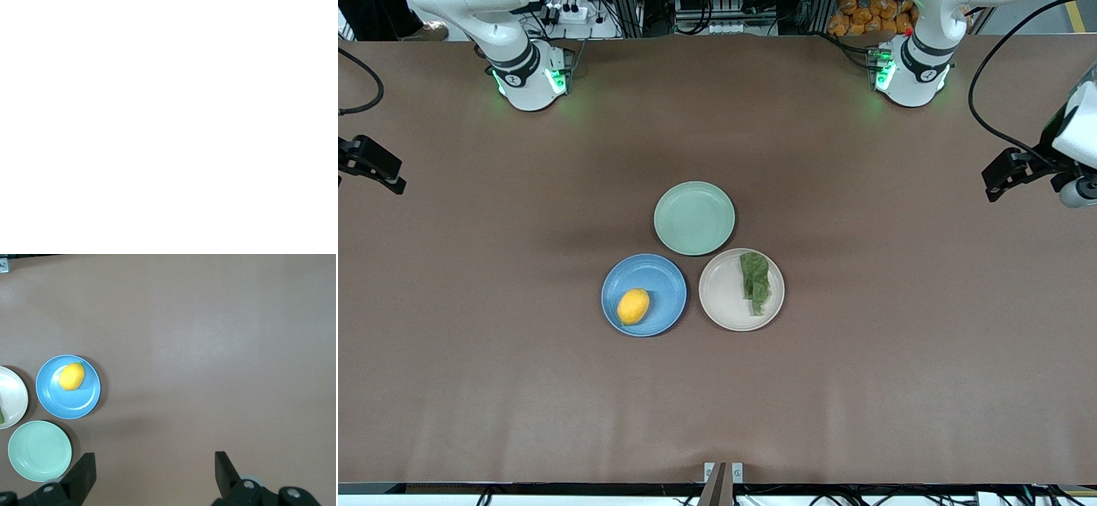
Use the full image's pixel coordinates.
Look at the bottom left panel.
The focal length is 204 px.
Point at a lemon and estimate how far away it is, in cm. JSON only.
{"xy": [72, 376], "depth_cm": 57.4}
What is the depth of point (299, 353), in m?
0.631
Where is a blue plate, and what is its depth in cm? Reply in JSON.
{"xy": [78, 398], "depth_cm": 63.6}
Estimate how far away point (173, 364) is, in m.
0.639
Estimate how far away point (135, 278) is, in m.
0.622
